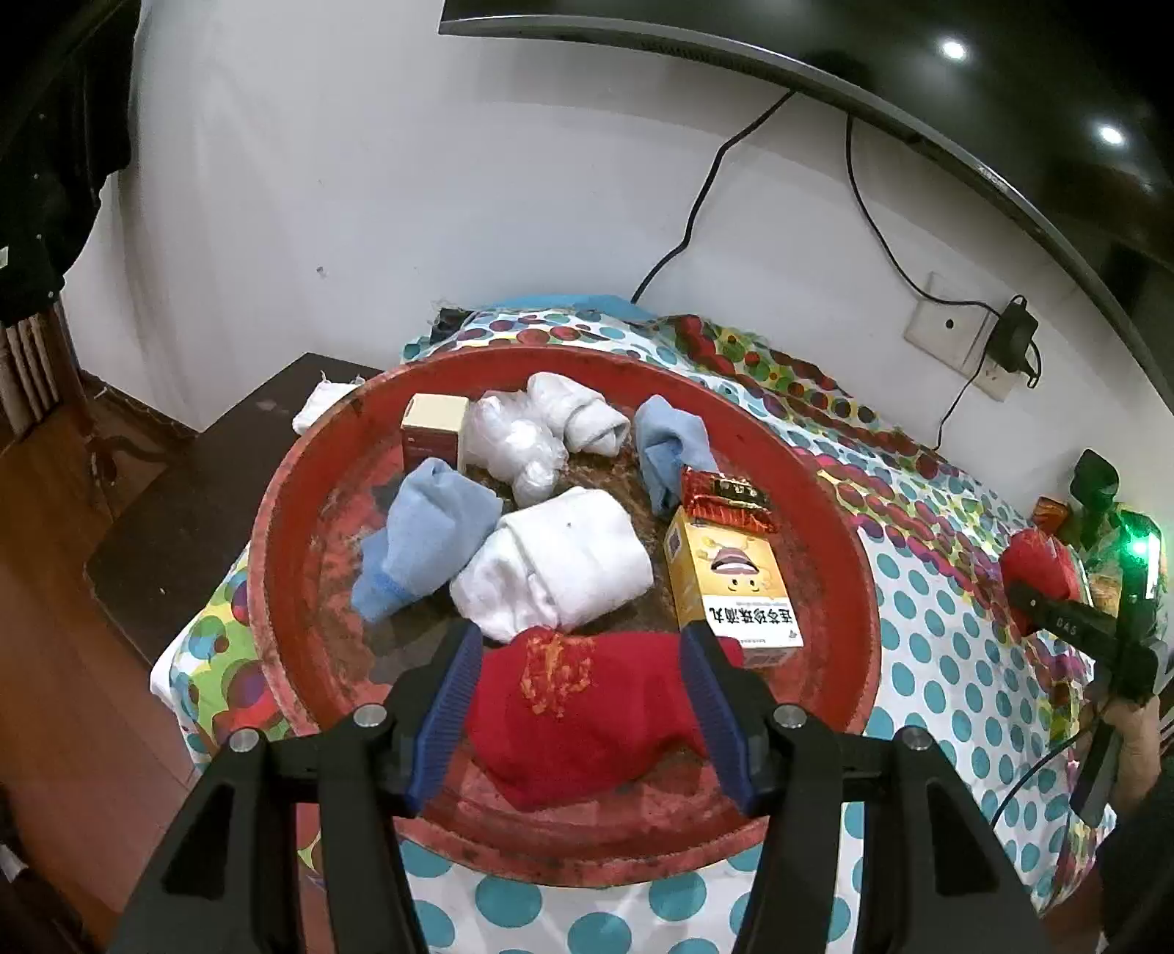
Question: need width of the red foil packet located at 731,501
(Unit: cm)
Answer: 2.6 cm

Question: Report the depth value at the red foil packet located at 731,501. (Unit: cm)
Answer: 21.9 cm

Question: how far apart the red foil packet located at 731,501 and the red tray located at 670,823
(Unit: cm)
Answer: 15.4 cm

